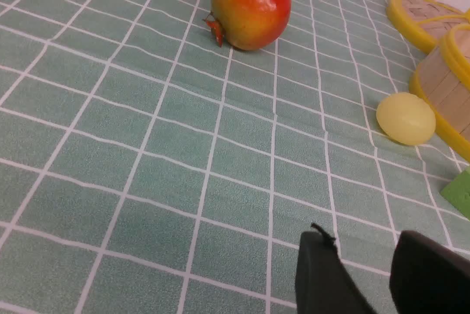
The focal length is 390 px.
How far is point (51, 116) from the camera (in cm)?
25.7
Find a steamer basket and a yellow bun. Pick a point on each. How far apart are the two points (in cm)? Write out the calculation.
Steamer basket: pixel (448, 81), depth ~ 39.4 cm
Yellow bun: pixel (405, 114), depth ~ 35.2 cm
Difference across the image ~ 7.4 cm
Depth difference = 39.4 - 35.2 = 4.2 cm
Total distance = sqrt(difference across the image**2 + depth difference**2) = sqrt(7.4**2 + 4.2**2) = 8.5 cm
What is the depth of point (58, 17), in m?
0.33
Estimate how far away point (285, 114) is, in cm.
34.4
